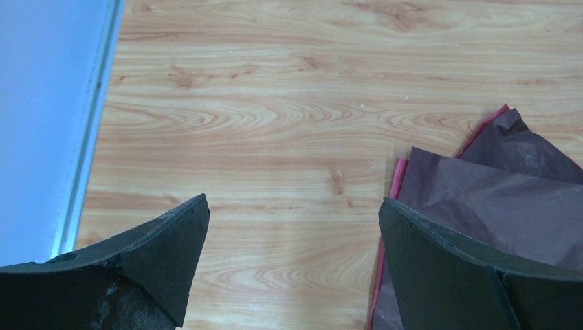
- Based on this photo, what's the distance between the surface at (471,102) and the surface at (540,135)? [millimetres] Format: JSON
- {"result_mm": 96}
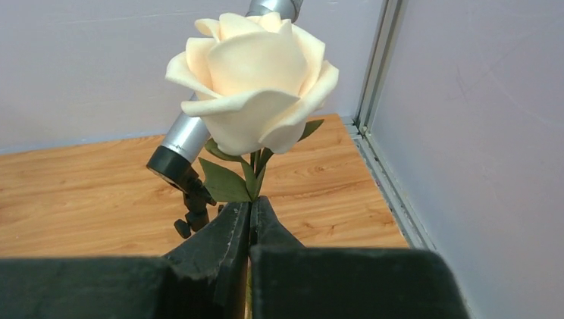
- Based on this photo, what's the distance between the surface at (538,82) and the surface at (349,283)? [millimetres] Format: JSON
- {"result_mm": 407}
